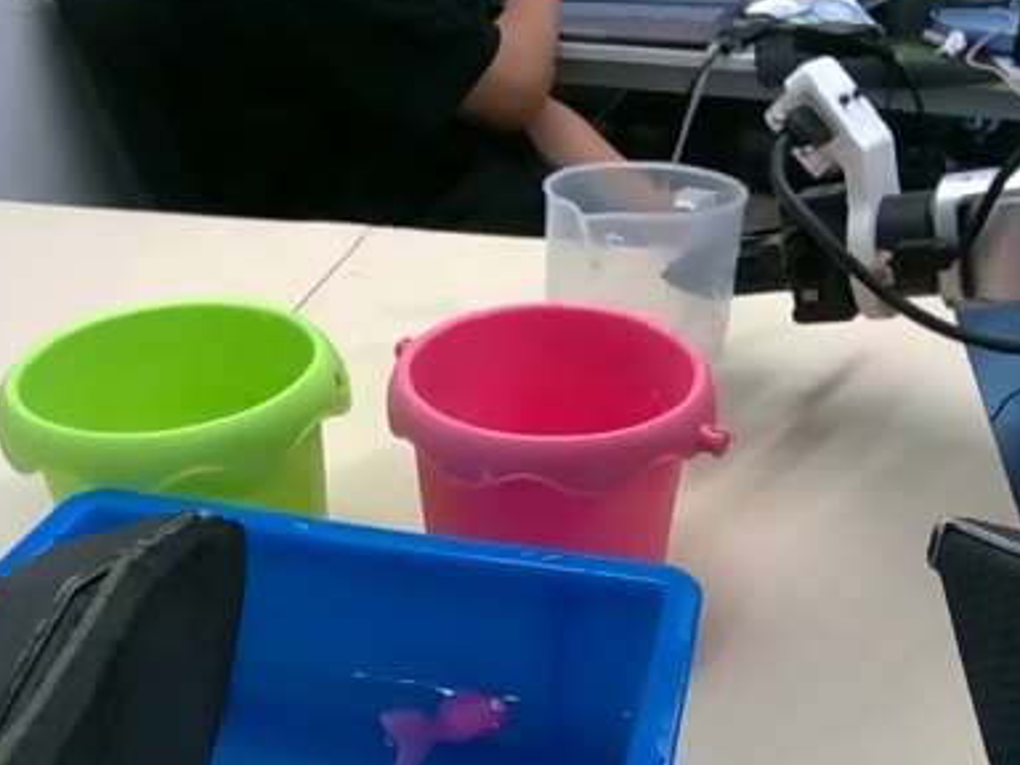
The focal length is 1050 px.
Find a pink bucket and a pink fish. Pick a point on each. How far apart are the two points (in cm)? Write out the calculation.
Pink bucket: pixel (548, 452), depth ≈ 32.5 cm
Pink fish: pixel (471, 715), depth ≈ 31.4 cm
Difference in the image plane ≈ 8.3 cm
Depth difference = 32.5 - 31.4 = 1.1 cm
Total distance = √(difference in the image plane² + depth difference²) = √(8.3² + 1.1²) = 8.4 cm
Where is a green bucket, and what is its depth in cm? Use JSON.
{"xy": [128, 383], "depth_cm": 40.8}
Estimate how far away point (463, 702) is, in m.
0.314
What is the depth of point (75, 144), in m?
0.942
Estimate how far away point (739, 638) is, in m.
0.388
